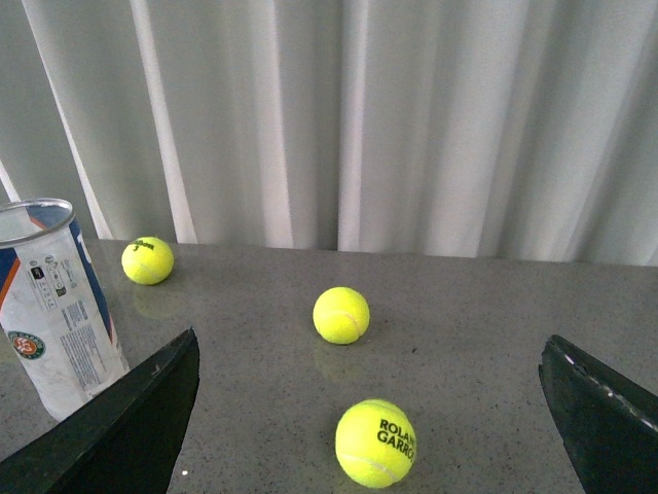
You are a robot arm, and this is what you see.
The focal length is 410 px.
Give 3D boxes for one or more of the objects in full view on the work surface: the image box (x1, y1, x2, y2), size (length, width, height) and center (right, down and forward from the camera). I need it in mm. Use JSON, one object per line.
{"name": "yellow tennis ball", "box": [335, 399, 417, 488], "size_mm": [57, 57, 65], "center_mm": [37, 172, 336]}

